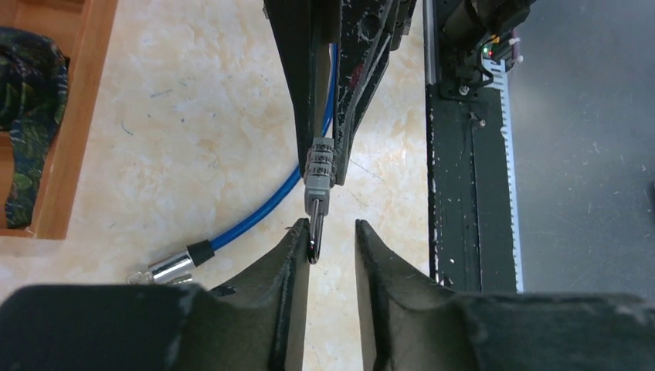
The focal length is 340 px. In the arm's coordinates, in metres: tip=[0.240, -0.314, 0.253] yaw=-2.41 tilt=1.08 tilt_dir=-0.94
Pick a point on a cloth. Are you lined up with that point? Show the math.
Cloth: pixel (32, 62)
Going straight down, the gripper lands at: (295, 243)
Offset right in the image ≈ -0.249 m
Offset up in the image ≈ 0.160 m
Image right, in the arm's axes = (cos(yaw), sin(yaw)) = (cos(-2.41), sin(-2.41)) = (-0.744, -0.668)
Image up, in the arm's axes = (-sin(yaw), cos(yaw)) = (0.668, -0.744)
Move = offset right × image right + offset up × image up = -0.249 × (-0.744, -0.668) + 0.160 × (0.668, -0.744) = (0.292, 0.047) m
New position = tip + move = (0.240, -0.314) + (0.292, 0.047) = (0.532, -0.267) m
Length of the move = √(0.292² + 0.047²) = 0.296 m
Lined up (within 0.02 m)? 0.296 ≥ 0.02, so no
